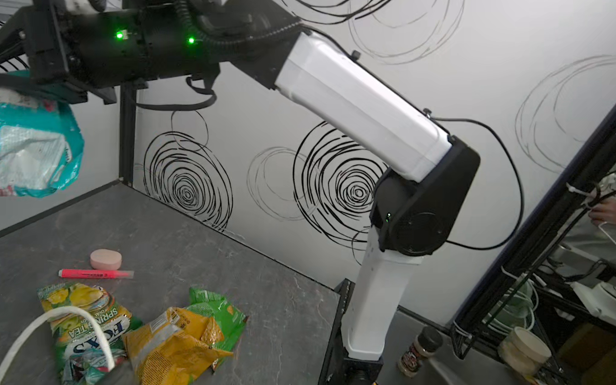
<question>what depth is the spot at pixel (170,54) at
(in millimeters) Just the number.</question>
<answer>259</answer>
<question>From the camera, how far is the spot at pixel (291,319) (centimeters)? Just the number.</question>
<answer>66.2</answer>
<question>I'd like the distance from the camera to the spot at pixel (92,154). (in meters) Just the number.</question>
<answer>0.770</answer>
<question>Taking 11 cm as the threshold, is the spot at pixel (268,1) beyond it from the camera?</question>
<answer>yes</answer>
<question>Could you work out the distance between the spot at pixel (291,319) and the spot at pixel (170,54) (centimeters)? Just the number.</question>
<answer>55.7</answer>
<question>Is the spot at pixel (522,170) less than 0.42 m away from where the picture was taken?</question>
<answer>no</answer>
